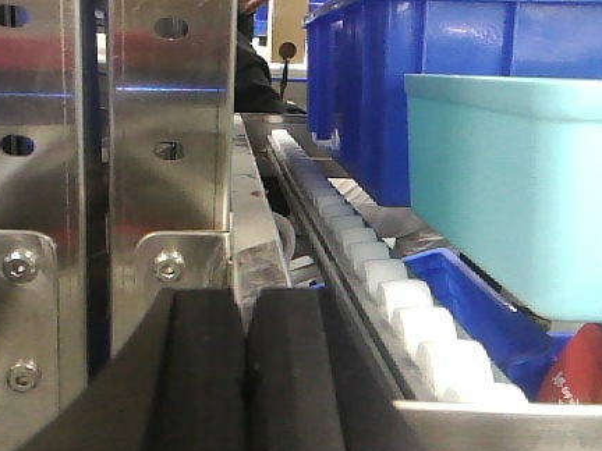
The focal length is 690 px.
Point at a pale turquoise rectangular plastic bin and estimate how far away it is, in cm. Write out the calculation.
Position in the image: (558, 181)
Endpoints: (548, 318), (552, 80)
Span in the image = sqrt((552 - 548)**2 + (318 - 80)**2) = 238 px
True span ~ 10.8 cm
Depth = focal length * true span / span in the image = 690 * 10.8 / 238 = 31.3 cm
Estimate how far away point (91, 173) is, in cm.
27.5
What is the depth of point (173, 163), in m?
0.274
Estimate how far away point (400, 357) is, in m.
0.319
